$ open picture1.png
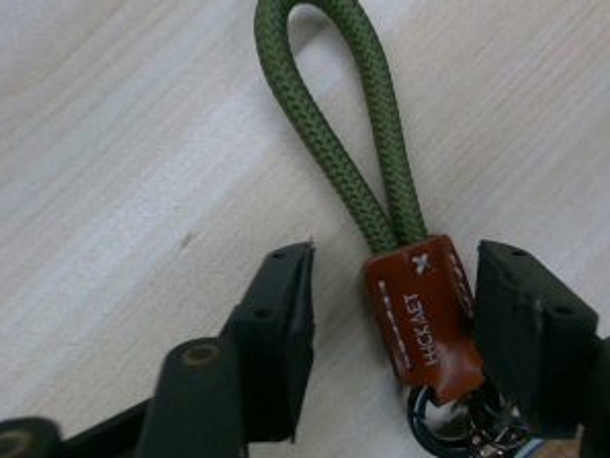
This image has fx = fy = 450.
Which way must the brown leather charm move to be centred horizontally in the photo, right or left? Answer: Left
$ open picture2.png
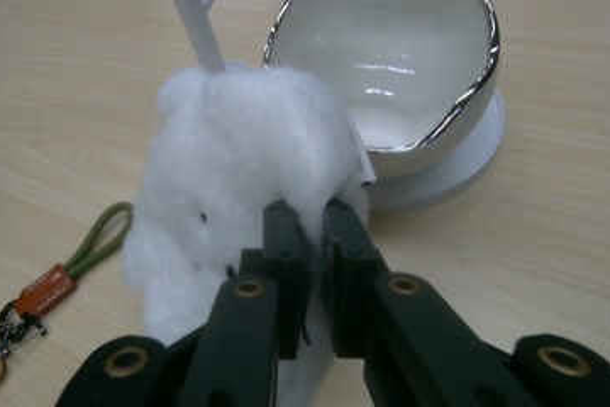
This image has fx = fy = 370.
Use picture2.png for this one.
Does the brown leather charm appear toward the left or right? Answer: Left
